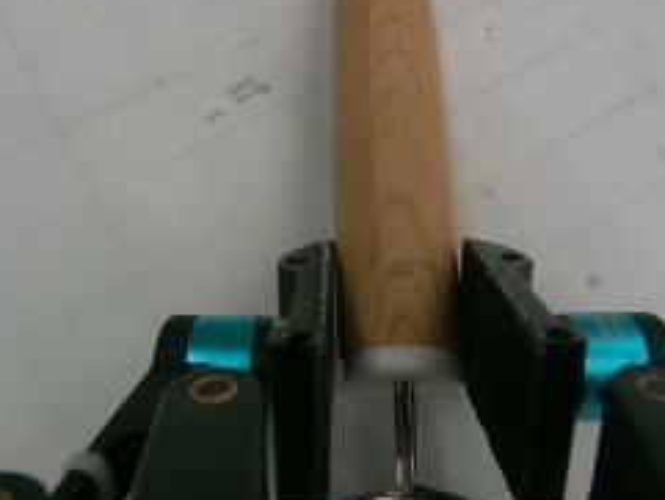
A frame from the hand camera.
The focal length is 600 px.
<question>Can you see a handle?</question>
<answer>Yes</answer>
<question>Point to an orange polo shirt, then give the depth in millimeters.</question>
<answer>Not in view</answer>
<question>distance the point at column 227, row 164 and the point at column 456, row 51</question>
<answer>59 millimetres</answer>
